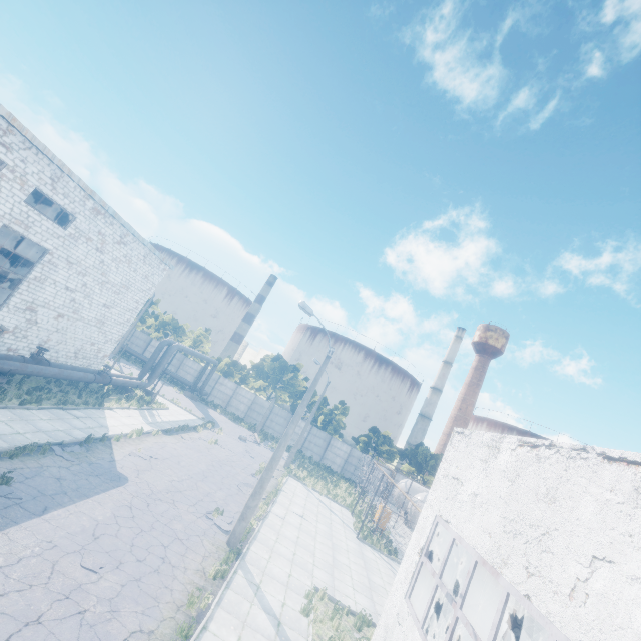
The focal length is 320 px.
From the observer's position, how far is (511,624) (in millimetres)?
9664

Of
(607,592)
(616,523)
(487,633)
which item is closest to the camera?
(607,592)

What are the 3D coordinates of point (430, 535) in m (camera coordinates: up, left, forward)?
(-6.53, -3.33, 9.73)

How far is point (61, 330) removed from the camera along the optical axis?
2256 centimetres

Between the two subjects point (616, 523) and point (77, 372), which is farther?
point (77, 372)

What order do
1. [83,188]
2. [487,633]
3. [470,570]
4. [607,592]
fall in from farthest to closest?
[83,188] → [487,633] → [470,570] → [607,592]

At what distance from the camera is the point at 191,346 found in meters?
48.2

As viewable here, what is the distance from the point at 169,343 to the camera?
29.7 meters

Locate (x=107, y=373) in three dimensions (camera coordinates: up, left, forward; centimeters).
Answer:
(-370, 1496, 2253)

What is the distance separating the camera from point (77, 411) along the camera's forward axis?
1764 cm

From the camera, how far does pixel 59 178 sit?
1800 cm

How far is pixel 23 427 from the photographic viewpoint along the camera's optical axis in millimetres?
13242

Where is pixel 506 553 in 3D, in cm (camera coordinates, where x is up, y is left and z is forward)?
(-464, -370, 639)

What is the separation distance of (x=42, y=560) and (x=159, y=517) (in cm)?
458

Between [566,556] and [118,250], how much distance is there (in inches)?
1112

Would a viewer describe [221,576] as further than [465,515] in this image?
Yes

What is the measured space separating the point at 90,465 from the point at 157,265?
19.6 m

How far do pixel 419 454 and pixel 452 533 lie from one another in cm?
3966

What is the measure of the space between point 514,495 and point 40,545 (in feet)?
38.3

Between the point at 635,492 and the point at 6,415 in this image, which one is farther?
the point at 6,415

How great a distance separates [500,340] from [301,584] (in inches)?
3048

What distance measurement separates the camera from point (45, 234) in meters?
18.7

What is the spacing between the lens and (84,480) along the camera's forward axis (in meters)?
11.9
